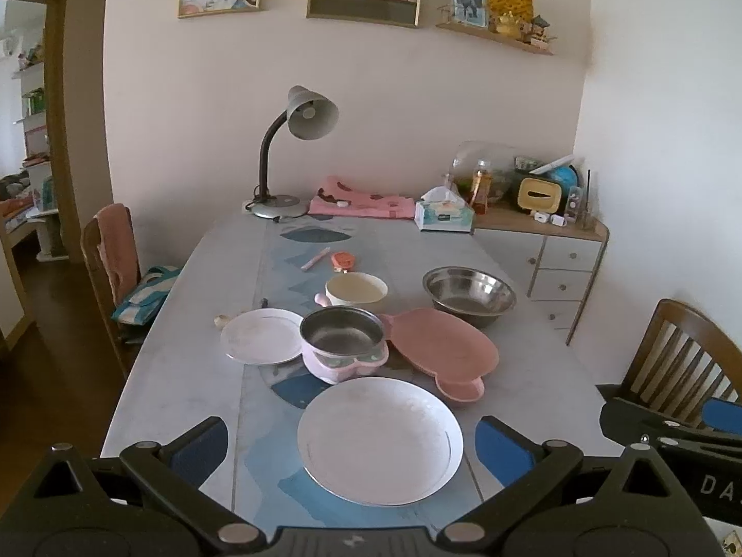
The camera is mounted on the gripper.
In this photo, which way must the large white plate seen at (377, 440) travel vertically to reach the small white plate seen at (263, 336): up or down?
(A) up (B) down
(A) up
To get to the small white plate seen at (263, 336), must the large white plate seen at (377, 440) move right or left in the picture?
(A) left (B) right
(A) left
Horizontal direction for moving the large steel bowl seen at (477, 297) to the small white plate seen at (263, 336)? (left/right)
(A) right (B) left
(B) left
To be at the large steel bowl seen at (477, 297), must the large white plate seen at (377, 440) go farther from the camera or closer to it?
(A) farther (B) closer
(A) farther
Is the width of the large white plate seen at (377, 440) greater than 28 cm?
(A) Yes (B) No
(B) No
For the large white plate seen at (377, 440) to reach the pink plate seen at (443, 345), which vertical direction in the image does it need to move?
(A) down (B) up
(B) up
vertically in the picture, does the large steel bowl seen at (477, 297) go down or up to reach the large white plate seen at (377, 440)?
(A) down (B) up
(A) down
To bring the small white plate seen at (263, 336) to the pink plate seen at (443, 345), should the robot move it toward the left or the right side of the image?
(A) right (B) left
(A) right
